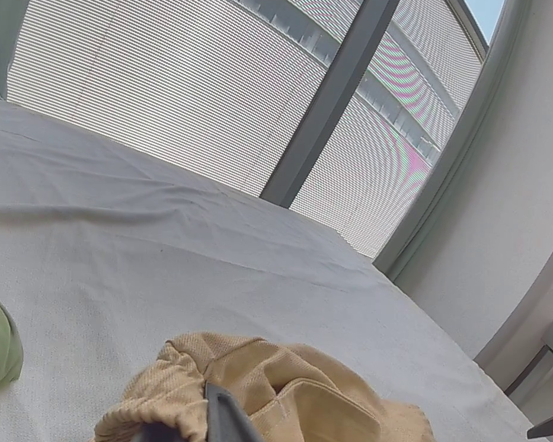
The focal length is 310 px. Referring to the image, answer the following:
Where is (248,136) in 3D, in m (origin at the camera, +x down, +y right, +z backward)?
(-0.387, -0.118, -1.391)

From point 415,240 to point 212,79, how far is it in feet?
5.250

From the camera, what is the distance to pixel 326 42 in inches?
54.90

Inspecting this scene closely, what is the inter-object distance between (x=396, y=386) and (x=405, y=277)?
1.695 meters

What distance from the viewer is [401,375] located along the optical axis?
1.815 ft

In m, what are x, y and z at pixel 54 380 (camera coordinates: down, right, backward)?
(0.129, -0.168, -0.181)

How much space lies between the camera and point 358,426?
0.450ft

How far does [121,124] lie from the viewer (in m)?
1.035

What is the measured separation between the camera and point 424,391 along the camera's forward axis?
0.545 meters

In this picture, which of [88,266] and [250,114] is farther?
[250,114]

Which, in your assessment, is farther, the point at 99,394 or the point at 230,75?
the point at 230,75

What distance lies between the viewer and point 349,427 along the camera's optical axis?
0.445ft

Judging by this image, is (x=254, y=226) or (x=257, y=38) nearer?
(x=254, y=226)

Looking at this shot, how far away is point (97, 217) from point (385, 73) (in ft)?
5.213

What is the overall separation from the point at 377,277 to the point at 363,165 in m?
0.703

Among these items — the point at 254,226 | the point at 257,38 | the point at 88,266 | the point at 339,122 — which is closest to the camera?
the point at 88,266

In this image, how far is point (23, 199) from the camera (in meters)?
0.339

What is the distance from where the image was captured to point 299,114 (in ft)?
4.887

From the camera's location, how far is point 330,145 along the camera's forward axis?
1537 millimetres

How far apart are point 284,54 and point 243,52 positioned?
205 millimetres

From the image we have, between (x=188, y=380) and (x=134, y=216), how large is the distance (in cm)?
49.5

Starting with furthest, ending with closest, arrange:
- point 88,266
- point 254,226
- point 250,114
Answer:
point 250,114, point 254,226, point 88,266

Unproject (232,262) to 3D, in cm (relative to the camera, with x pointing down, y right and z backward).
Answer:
(8.0, -8.3, -58.4)
